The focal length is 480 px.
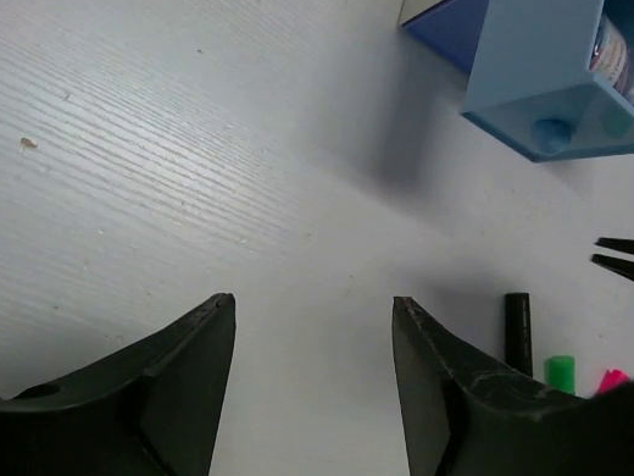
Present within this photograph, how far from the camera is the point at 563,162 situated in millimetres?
445

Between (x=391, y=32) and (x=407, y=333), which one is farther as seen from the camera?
(x=391, y=32)

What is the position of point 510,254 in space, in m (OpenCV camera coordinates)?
(0.166, 0.014, 0.406)

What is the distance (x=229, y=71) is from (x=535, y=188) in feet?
0.95

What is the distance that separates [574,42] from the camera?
0.675 feet

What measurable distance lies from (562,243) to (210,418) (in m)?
0.42

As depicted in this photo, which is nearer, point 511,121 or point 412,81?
point 511,121

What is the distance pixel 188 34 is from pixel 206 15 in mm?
16

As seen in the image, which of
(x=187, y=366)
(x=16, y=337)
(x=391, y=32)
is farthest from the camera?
(x=391, y=32)

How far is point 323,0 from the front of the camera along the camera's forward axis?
311 mm

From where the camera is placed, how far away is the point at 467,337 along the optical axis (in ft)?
1.25

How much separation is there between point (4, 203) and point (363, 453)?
26.6 cm

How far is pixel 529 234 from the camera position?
41.9 centimetres

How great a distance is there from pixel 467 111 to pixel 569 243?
26.3cm

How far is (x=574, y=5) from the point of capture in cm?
21.2

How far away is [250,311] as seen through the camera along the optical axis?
0.29 metres

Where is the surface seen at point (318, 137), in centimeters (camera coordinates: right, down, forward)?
(0.1, -6.4, 31.0)

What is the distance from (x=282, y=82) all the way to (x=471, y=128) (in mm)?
167

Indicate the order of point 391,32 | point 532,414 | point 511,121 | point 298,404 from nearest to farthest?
point 532,414 < point 511,121 < point 298,404 < point 391,32

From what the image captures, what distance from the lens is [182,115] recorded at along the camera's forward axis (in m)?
0.27

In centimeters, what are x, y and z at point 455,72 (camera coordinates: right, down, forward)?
(10.8, -12.8, 37.1)

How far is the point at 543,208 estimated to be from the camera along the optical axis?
428mm

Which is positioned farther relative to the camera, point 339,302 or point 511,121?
point 339,302
